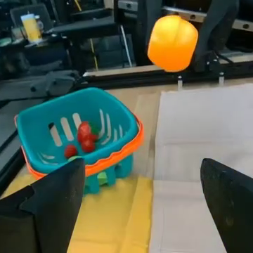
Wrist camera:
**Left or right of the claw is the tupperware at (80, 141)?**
left

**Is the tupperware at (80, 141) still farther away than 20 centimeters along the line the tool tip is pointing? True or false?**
true

